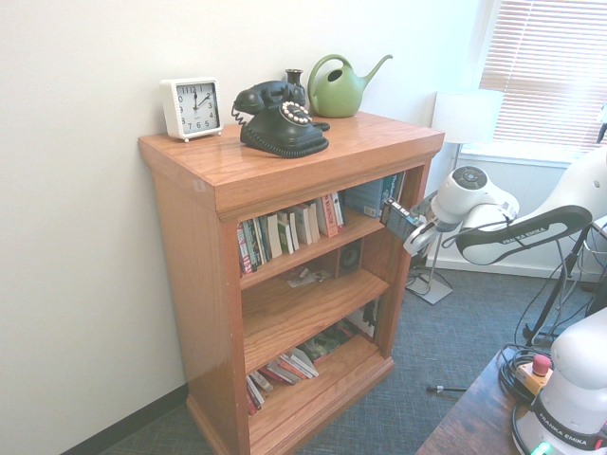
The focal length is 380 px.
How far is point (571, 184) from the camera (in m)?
0.65
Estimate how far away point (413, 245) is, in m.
0.95
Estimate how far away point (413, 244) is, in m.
0.95
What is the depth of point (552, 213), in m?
0.67
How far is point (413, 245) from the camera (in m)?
0.96
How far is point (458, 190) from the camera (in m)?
0.81
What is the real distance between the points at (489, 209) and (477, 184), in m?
0.06
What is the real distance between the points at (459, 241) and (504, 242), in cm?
9.3
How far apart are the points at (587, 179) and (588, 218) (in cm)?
6.7
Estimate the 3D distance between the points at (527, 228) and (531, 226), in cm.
0.9
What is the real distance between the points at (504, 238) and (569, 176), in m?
0.15
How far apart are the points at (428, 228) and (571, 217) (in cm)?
32.0
